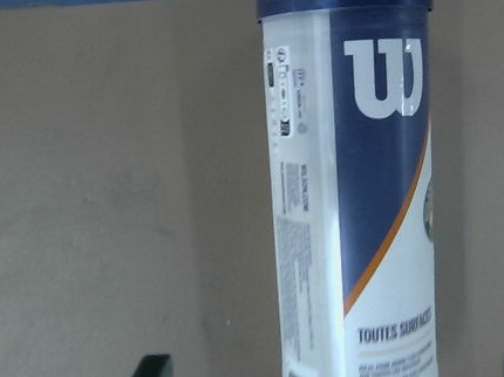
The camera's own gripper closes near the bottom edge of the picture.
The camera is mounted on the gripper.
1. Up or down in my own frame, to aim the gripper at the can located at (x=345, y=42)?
up
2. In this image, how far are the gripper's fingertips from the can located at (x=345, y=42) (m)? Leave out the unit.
0.115
